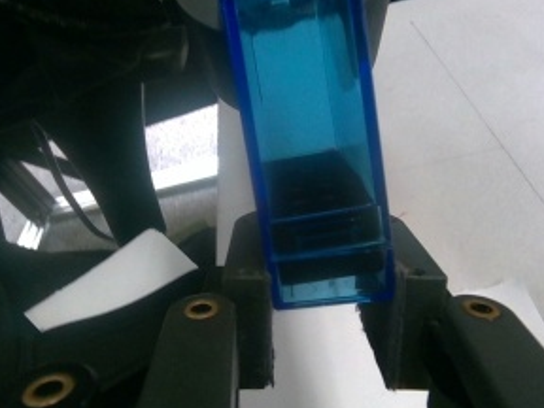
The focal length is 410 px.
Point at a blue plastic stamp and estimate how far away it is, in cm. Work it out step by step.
Position in the image: (314, 150)
Edges: (249, 153), (378, 138)
Apparent size = sqrt((378 - 249)**2 + (153 - 138)**2) = 130 px
Real size ~ 2.5 cm
Depth = focal length * real size / apparent size = 410 * 2.5 / 130 = 7.9 cm
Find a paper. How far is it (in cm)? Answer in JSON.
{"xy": [150, 263], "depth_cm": 30.5}
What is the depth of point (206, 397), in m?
0.052
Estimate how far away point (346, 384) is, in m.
0.196
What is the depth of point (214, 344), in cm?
6.2
